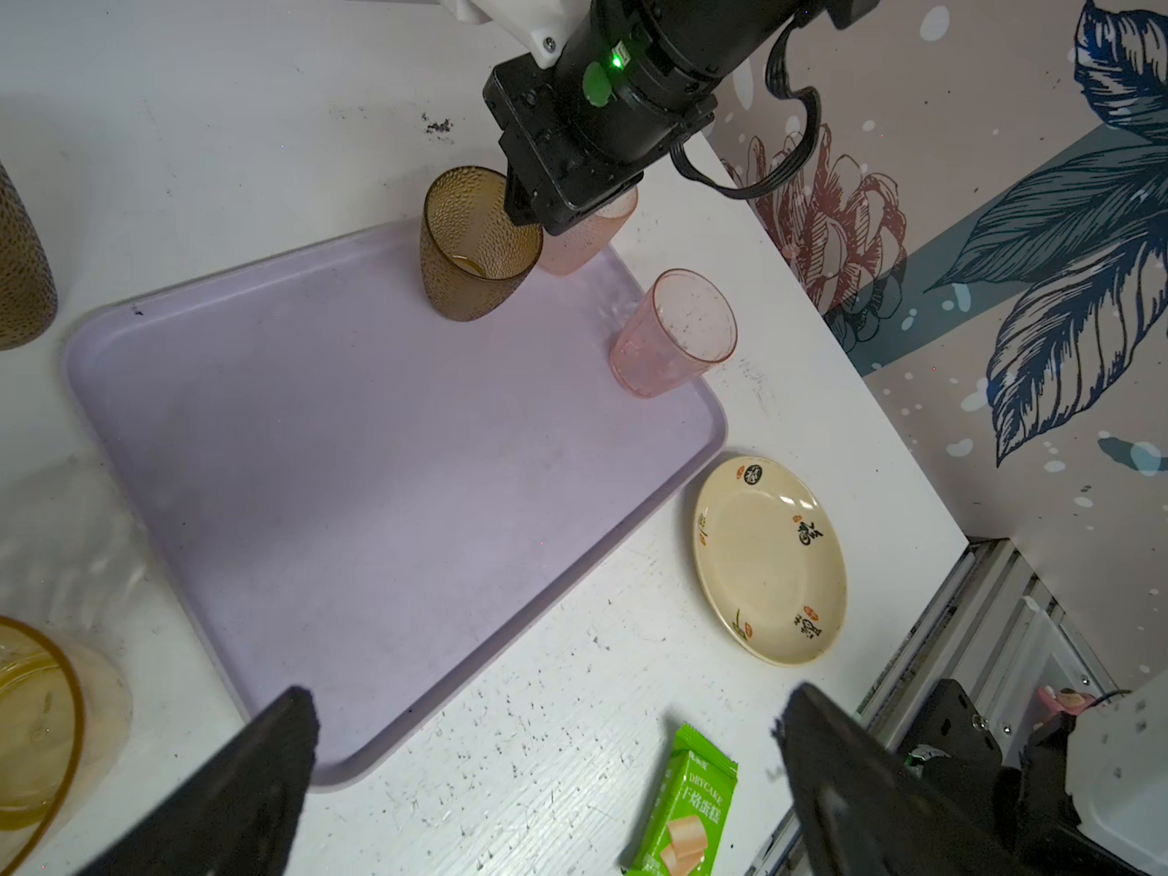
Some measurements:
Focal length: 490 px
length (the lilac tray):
38.5 cm
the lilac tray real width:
27.3 cm
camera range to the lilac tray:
30.8 cm
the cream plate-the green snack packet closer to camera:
the green snack packet
